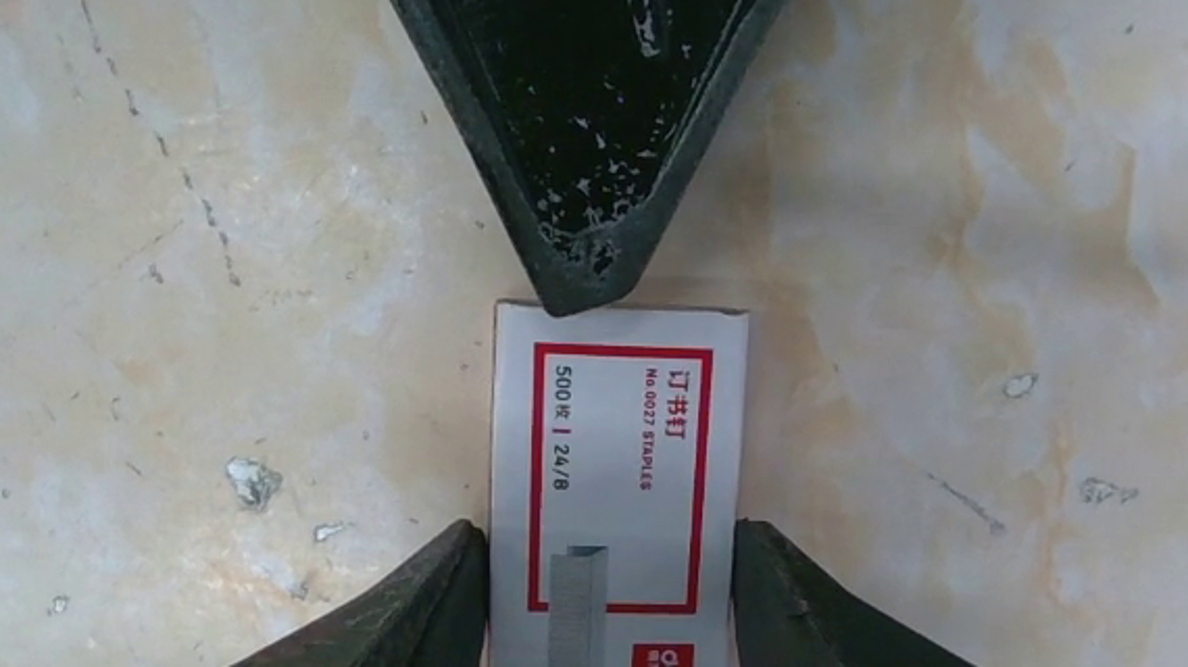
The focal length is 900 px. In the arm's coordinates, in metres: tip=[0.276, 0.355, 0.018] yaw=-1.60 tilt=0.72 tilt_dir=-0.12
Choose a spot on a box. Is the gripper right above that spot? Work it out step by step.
Box: pixel (620, 378)
Where the gripper would land: (612, 538)
Error right in the picture ≈ 0.000 m
Error up in the picture ≈ 0.028 m
Picture right, in the arm's axes = (cos(yaw), sin(yaw)) = (cos(-1.60), sin(-1.60)) = (-0.029, -1.000)
Picture up, in the arm's axes = (-sin(yaw), cos(yaw)) = (1.000, -0.029)
Move = error right · picture right + error up · picture up = 0.000 · (-0.029, -1.000) + 0.028 · (1.000, -0.029) = (0.028, -0.001) m
New position = tip + move = (0.276, 0.355) + (0.028, -0.001) = (0.304, 0.354) m
Length of the move = √(0.028² + (-0.001)²) = 0.028 m
Lined up (within 0.02 m)? 0.028 ≥ 0.02, so no
